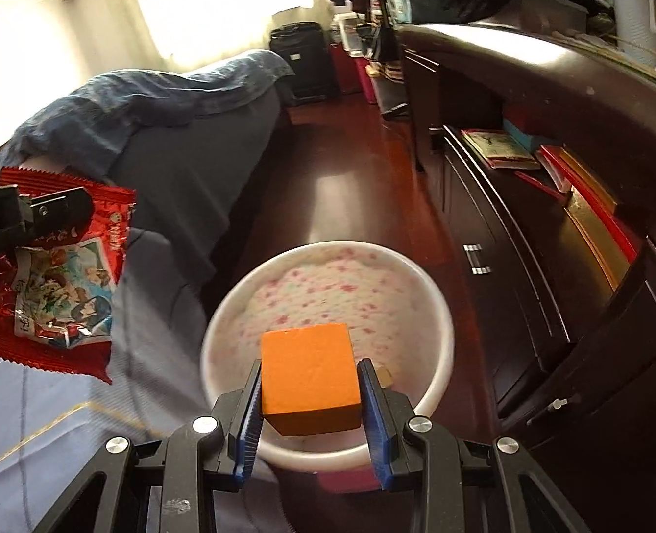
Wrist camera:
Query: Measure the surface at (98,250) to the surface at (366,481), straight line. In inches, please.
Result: 17.8 in
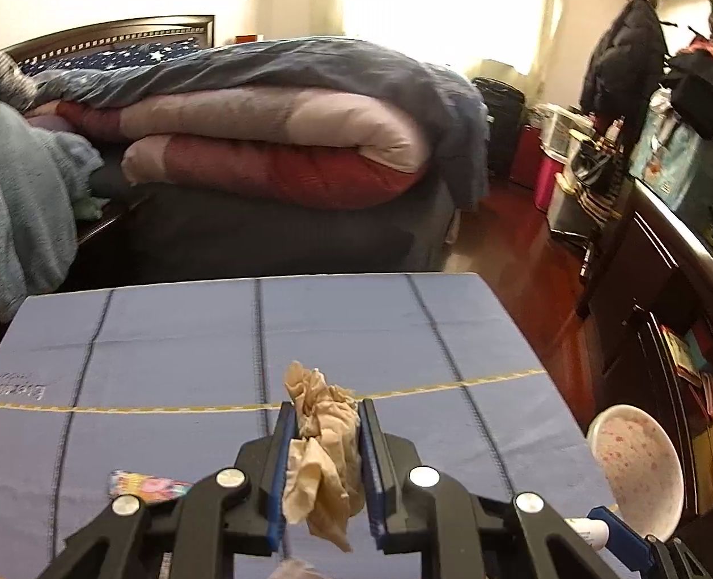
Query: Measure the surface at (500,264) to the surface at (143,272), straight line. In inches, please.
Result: 53.4 in
